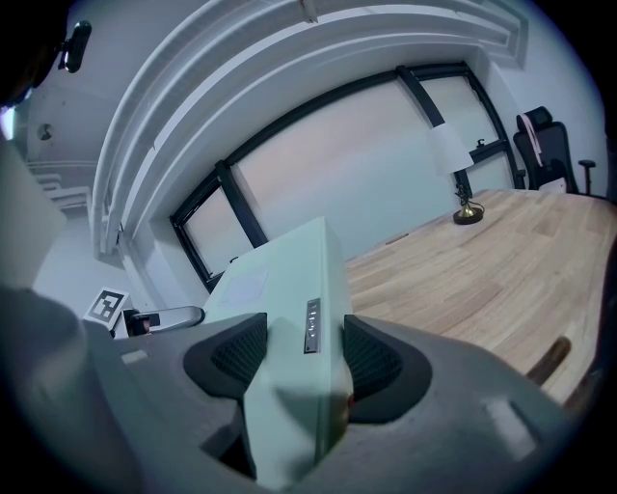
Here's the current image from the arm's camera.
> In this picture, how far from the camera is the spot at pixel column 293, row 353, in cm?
8.1 cm
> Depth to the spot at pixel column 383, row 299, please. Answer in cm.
35.3 cm
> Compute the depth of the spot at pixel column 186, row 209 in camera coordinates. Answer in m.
1.195 m
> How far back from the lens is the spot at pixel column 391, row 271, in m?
0.439 m
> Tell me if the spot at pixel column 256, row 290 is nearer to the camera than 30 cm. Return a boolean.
True
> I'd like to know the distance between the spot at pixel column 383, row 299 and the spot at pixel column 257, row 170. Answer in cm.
116.7 cm
